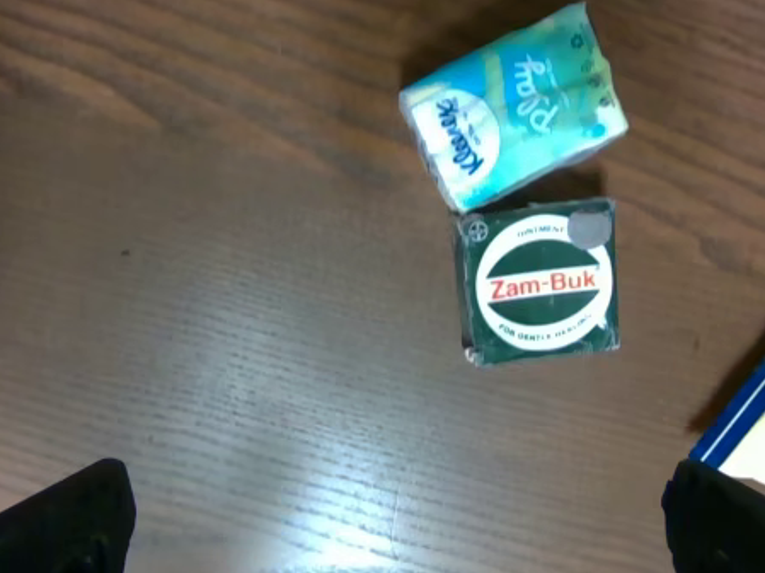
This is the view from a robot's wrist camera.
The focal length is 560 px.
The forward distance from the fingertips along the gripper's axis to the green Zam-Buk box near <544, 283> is 5.3 in.
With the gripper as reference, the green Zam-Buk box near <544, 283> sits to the right.
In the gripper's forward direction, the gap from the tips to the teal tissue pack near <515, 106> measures 5.6 in.
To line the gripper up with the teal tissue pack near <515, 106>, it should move 1.8 in to the right and 1.8 in up.
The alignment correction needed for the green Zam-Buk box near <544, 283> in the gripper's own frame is 2.4 in to the right and 0.8 in down.
